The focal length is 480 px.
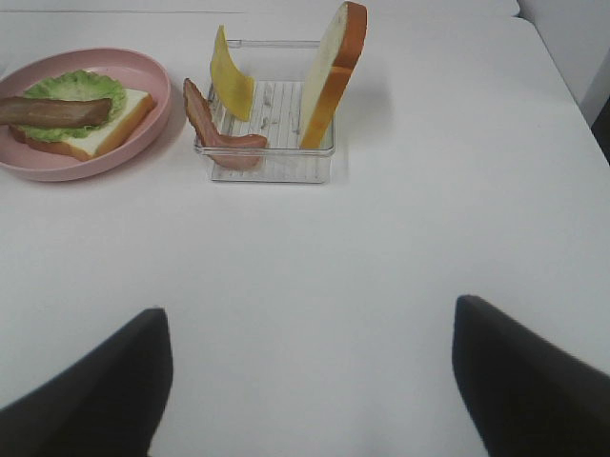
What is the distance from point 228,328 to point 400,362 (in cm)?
13.4

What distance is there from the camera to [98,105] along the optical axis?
50.4 centimetres

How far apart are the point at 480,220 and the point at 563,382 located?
1.254 ft

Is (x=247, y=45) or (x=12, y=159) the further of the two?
(x=247, y=45)

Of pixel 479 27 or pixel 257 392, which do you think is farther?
pixel 479 27

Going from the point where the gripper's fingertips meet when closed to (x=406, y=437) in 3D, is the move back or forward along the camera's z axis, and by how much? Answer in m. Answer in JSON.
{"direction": "forward", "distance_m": 0.202}

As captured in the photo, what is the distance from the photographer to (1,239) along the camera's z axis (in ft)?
1.432

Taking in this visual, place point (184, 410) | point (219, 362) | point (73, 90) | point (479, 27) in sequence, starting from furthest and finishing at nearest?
point (479, 27)
point (73, 90)
point (219, 362)
point (184, 410)

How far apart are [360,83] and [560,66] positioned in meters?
0.245

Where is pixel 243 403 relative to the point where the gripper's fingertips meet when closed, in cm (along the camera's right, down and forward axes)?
(-4.4, 10.5, 21.8)

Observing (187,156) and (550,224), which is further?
(187,156)

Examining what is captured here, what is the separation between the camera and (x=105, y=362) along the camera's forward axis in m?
0.089

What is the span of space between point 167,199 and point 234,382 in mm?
198

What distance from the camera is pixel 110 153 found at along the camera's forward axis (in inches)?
18.33

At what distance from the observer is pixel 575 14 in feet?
1.814

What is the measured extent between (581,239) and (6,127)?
58.5cm

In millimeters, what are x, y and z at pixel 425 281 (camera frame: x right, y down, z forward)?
(101, 59, 400)

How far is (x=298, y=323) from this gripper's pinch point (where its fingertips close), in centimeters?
26.3

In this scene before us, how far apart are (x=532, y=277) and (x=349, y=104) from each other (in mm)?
274

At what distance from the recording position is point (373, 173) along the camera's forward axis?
0.482 metres

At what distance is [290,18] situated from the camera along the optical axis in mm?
679

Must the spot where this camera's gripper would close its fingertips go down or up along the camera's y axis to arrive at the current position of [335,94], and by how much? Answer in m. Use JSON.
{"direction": "up", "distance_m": 0.139}

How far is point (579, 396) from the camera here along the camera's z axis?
7.4cm

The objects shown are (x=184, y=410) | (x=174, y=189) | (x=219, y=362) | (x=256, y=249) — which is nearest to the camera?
(x=184, y=410)

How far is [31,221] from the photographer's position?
1.475ft

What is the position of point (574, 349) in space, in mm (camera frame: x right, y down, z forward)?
(201, 104, 360)

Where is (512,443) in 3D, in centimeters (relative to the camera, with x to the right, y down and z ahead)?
(4.0, 4.5, 9.3)
